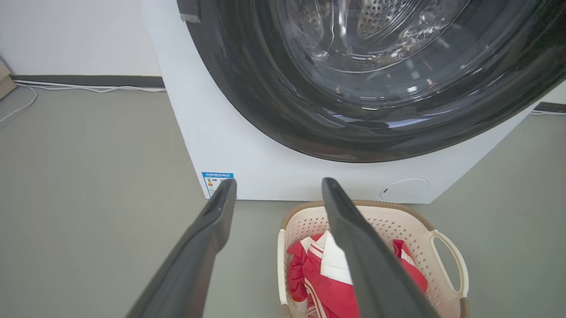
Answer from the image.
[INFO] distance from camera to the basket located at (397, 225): 424 mm
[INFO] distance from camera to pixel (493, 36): 245 mm
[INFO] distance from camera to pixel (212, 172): 441 mm
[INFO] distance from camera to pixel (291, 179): 456 mm
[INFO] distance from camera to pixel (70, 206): 502 mm
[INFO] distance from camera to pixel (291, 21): 247 mm
